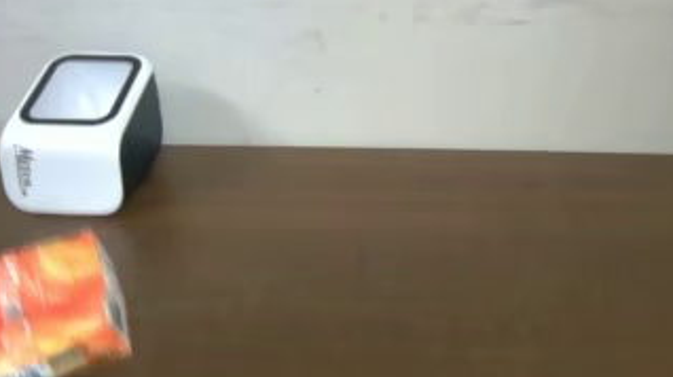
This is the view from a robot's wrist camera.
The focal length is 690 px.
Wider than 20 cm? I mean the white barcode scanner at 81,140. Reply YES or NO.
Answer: NO
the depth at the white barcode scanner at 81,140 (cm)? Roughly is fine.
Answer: 49 cm
